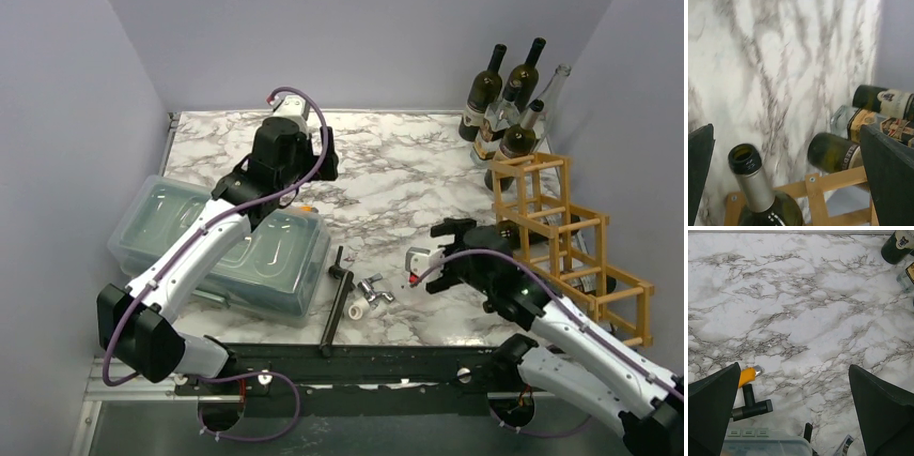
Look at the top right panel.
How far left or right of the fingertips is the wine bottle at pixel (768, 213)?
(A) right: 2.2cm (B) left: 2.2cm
(B) left: 2.2cm
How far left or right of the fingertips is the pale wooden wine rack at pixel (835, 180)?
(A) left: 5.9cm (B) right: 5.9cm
(B) right: 5.9cm
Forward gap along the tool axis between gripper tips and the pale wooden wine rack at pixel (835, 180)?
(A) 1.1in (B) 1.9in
(B) 1.9in
